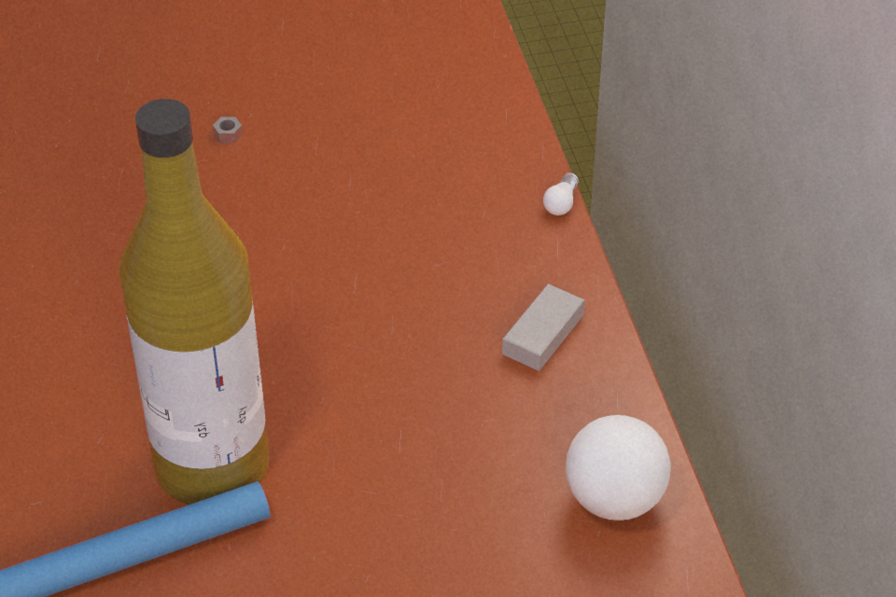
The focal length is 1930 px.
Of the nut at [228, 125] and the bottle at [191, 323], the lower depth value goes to the bottle.
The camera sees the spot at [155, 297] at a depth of 4 ft.
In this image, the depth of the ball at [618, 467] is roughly 4 ft.
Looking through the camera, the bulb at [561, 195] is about 5 ft away.
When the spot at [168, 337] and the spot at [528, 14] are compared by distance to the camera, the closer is the spot at [168, 337].
